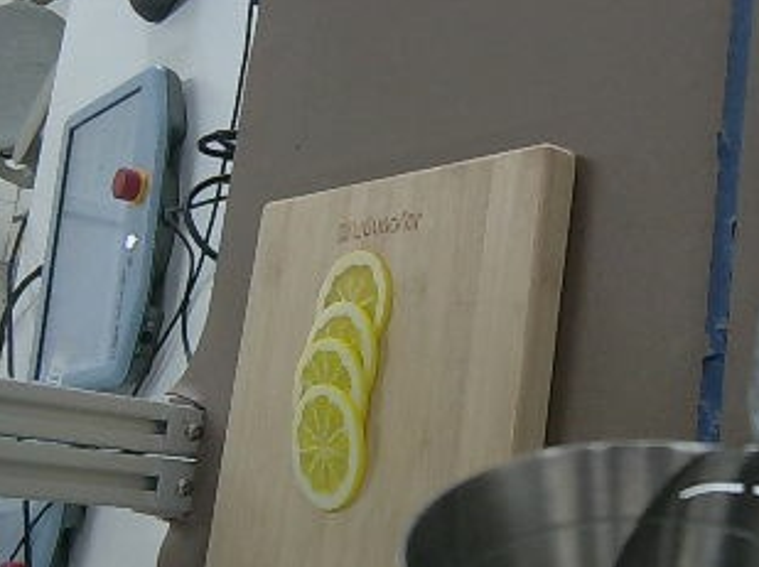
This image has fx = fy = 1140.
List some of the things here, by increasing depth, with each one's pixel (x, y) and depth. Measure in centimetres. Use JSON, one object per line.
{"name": "lemon slice", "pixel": [327, 428], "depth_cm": 54.3}
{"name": "lemon slice", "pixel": [330, 359], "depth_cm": 54.8}
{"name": "lemon slice", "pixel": [342, 320], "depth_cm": 55.1}
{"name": "lemon slice", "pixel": [362, 278], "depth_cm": 55.8}

